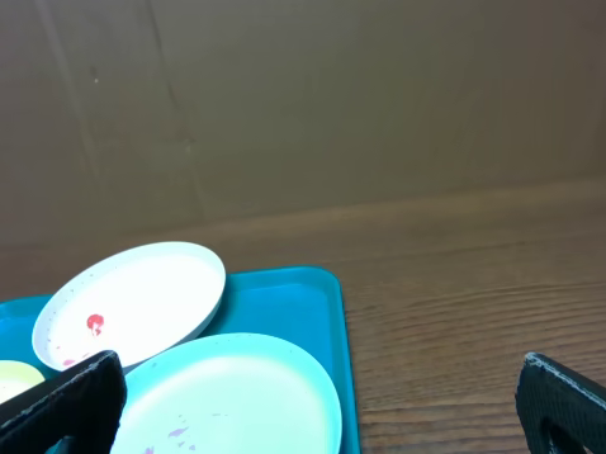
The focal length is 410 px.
- How far laterally do the gripper fingers have to travel to be aligned with the white plate at (137, 306)?
A: 0.194 metres left
B: 0.194 metres right
- A
- Say how far the tool tip is from the tray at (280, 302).
A: 0.485 metres
B: 0.334 metres
C: 0.230 metres
D: 0.703 metres
- B
- How far is the white plate at (137, 306) from where the picture was taken?
A: 0.434 metres
B: 0.275 metres
C: 0.174 metres
- A
